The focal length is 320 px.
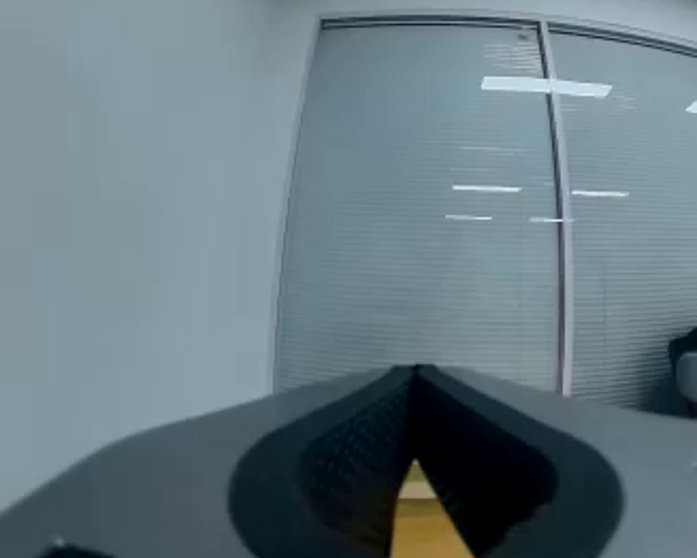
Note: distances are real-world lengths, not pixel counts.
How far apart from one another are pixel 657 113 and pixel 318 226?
146.0 cm

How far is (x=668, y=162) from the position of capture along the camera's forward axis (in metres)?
0.817

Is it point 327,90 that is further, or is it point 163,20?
point 327,90

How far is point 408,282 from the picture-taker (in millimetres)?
1078

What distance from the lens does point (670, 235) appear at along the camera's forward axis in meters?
0.833

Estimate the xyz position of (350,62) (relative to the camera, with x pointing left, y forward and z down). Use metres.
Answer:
(0.020, 1.124, -0.871)

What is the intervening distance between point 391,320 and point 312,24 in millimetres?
1277

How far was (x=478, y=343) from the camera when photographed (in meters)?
1.023

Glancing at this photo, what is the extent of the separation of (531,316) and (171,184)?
1.222 m

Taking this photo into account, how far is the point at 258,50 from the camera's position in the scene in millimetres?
1176

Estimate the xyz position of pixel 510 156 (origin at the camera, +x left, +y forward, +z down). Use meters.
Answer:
(-0.573, 0.987, -0.429)

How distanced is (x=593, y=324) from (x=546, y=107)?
0.833 m

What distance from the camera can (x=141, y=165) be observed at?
0.787 meters

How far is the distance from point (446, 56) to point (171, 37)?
0.987 meters

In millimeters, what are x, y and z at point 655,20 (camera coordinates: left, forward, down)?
(-1395, 749, -1158)

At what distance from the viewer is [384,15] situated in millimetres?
1054

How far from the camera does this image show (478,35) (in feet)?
3.270

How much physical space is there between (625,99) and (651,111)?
0.129 metres

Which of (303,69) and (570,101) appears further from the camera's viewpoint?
(303,69)

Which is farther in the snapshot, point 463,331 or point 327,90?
point 327,90

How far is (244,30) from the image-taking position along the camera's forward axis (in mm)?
1042
